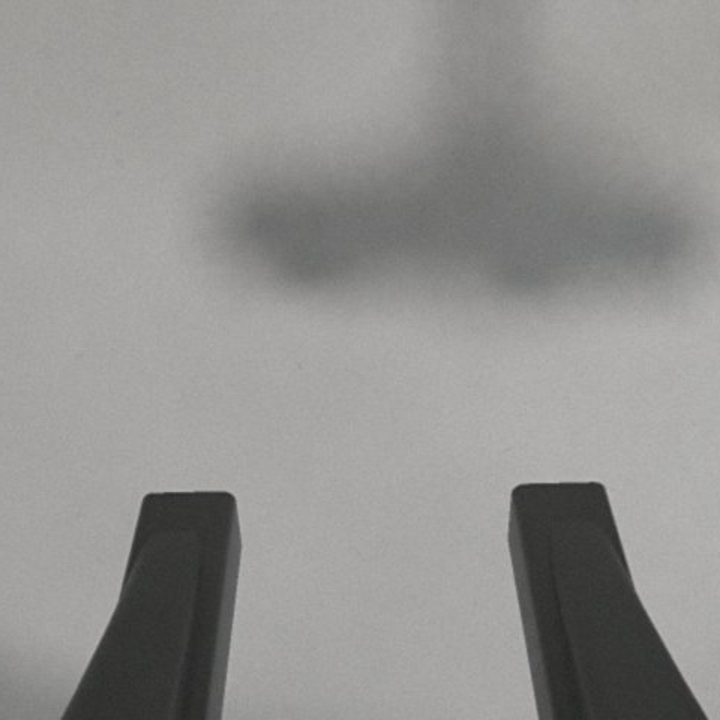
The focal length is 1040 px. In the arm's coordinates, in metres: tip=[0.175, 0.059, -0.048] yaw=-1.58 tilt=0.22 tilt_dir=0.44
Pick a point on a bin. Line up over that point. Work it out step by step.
Bin: at (356, 342)
Spot straight below the gripper: (396, 364)
Offset right in the image ~ -0.005 m
Offset up in the image ~ 0.004 m
Image right, in the arm's axes = (cos(yaw), sin(yaw)) = (cos(-1.58), sin(-1.58)) = (-0.009, -1.000)
Image up, in the arm's axes = (-sin(yaw), cos(yaw)) = (1.000, -0.009)
Move = offset right * image right + offset up * image up = -0.005 * (-0.009, -1.000) + 0.004 * (1.000, -0.009) = (0.004, 0.005) m
Goal = tip + move = (0.175, 0.059) + (0.004, 0.005) = (0.179, 0.064) m
Distance to move = sqrt(0.004**2 + 0.005**2) = 0.006 m
Already lined up (within 0.02 m)? 0.006 < 0.02, so yes
